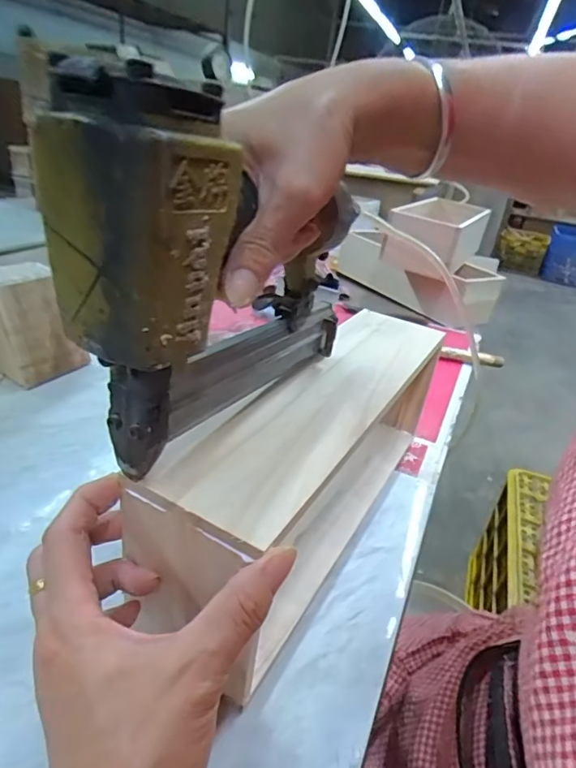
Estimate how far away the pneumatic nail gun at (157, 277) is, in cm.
25.5
